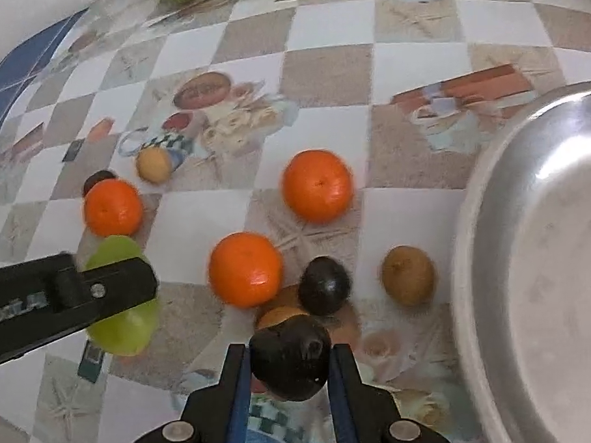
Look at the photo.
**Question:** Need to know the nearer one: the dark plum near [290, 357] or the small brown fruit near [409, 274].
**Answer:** dark plum

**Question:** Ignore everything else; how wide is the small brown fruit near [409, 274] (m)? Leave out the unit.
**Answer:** 0.025

